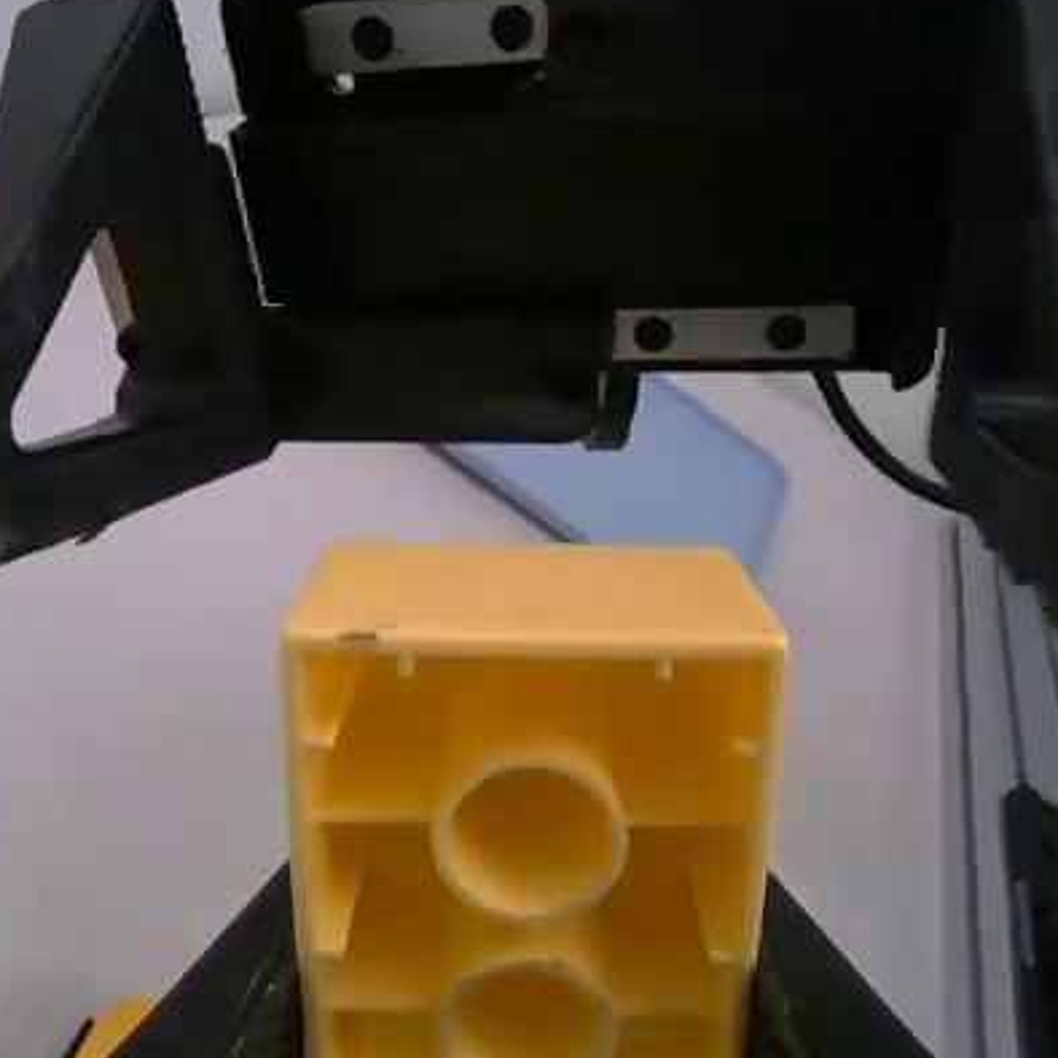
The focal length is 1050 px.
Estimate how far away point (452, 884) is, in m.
0.074
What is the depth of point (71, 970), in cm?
29.6
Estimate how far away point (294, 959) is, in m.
0.074
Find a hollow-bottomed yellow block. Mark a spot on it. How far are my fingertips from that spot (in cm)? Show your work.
Where the fingertips would meet: pixel (511, 911), depth: about 9.5 cm
Hollow-bottomed yellow block: pixel (533, 737), depth: about 7.3 cm
Forward = object depth - fingertip depth = 7.3 - 9.5 = -2.2 cm
Right of the fingertips: about 0.1 cm
Down from the fingertips: about -2.0 cm
Total distance = sqrt(forward^2 + right^2 + down^2) = sqrt((-2.2)^2 + 0.1^2 + (-2.0)^2) = 3.0 cm
